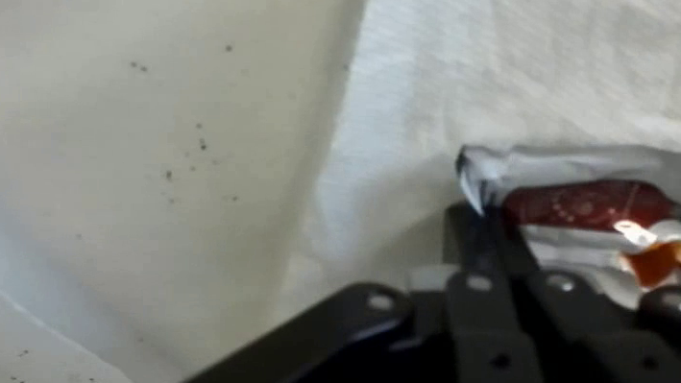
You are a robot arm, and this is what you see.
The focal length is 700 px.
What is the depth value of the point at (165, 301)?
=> Approx. 19.7 centimeters
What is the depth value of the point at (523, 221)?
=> Approx. 16.1 centimeters
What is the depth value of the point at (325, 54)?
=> Approx. 14.7 centimeters
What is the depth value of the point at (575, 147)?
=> Approx. 15.4 centimeters
